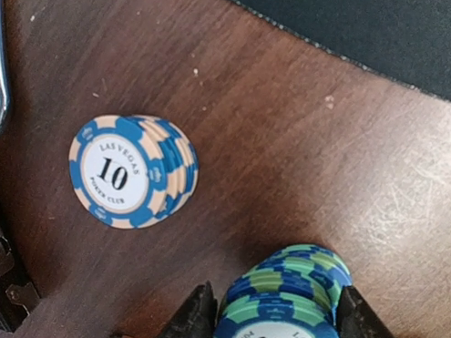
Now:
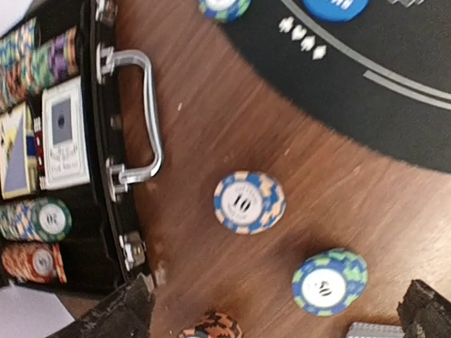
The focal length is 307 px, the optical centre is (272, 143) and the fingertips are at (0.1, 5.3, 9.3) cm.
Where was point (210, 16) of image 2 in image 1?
out of view
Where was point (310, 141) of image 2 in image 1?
[238, 50]
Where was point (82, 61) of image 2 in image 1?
out of view
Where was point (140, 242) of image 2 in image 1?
[1, 240]
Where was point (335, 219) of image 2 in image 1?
[293, 192]
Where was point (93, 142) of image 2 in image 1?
out of view
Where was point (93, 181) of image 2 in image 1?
out of view
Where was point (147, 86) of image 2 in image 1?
out of view
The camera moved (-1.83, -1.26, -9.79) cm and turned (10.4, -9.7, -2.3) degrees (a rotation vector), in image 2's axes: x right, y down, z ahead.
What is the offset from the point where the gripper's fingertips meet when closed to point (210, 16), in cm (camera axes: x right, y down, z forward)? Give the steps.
In image 1: out of view, so can't triangulate
Depth ~ 21.3 cm
Right of the camera ~ -4.6 cm
Down from the camera ~ -9.4 cm
From the fingertips = (right, down, depth) - fingertips = (-4.6, -9.4, 21.3) - (0.1, 5.3, 9.3) = (-4.7, -14.7, 12.0) cm
Would the fingertips close on that exact spot? no
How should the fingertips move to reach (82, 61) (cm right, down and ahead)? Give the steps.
In image 1: out of view, so can't triangulate
Depth ~ 20.7 cm
Right of the camera ~ -15.2 cm
Down from the camera ~ -6.5 cm
From the fingertips = (right, down, depth) - fingertips = (-15.2, -6.5, 20.7) - (0.1, 5.3, 9.3) = (-15.3, -11.8, 11.4) cm
Would the fingertips close on that exact spot? no
